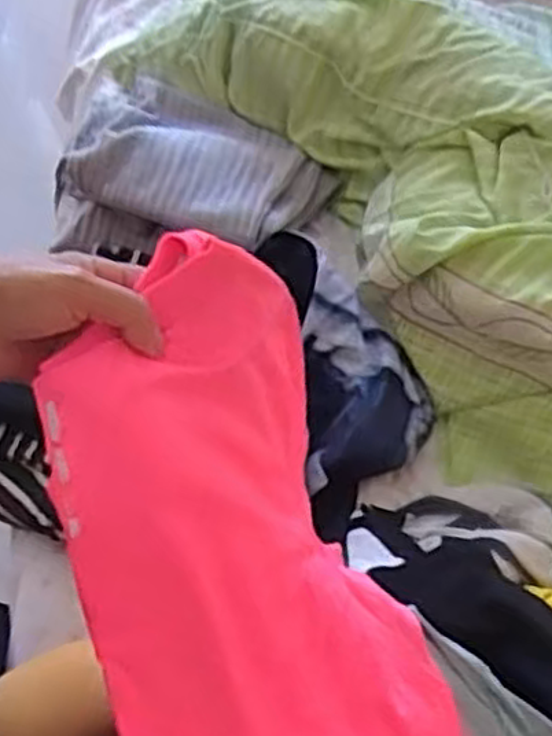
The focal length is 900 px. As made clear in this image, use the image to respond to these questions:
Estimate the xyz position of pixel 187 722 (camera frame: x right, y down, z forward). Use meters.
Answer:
(-0.049, 0.192, 0.467)

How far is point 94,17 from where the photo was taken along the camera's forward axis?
1200mm

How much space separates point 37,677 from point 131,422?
1.030ft

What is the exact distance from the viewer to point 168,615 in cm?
45.6

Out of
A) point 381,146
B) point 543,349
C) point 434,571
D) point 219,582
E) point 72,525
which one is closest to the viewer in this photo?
point 72,525

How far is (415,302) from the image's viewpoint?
2.778 feet

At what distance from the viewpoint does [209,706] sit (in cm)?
47.1

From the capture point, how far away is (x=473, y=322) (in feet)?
2.661

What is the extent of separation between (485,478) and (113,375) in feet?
1.557

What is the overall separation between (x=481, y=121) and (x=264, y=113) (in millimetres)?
258

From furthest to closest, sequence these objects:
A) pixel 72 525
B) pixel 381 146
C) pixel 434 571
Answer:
pixel 381 146 > pixel 434 571 > pixel 72 525

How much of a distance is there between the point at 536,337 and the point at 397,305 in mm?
140

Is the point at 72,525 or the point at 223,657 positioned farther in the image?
the point at 223,657

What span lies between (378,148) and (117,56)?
1.128ft

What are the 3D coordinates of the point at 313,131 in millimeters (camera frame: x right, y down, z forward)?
(40, -239, 993)

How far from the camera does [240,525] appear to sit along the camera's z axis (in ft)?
1.581

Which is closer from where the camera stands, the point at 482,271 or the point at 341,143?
the point at 482,271

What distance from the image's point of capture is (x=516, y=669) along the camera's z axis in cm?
61.0

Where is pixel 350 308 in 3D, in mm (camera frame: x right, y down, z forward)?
(70, -52, 854)

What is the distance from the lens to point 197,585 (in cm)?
46.2

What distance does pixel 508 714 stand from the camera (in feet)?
1.801

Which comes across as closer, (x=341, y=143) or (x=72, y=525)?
(x=72, y=525)

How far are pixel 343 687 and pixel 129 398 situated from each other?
215 millimetres
